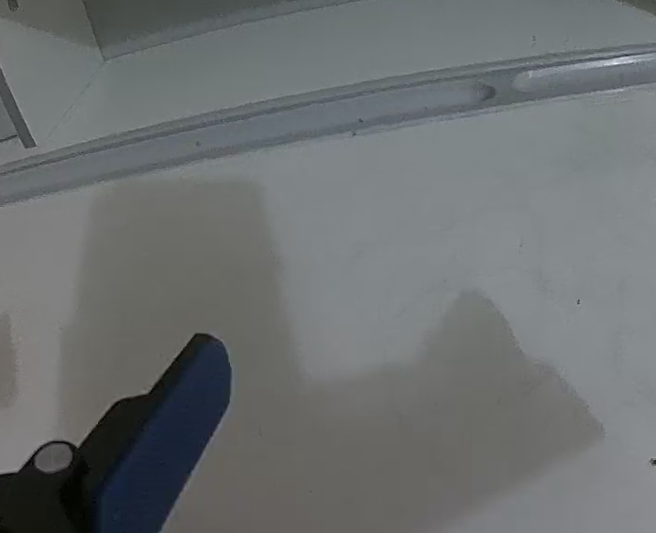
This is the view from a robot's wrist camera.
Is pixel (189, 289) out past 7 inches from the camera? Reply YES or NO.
YES
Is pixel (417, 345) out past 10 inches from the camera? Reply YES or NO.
NO
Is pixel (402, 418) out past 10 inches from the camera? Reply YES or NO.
NO
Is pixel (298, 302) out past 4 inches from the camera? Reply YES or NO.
YES
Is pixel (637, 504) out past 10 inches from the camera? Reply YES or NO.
NO
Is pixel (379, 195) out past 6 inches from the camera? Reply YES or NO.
YES
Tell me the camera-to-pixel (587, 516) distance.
5.5 inches
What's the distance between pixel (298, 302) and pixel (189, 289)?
2.1 inches
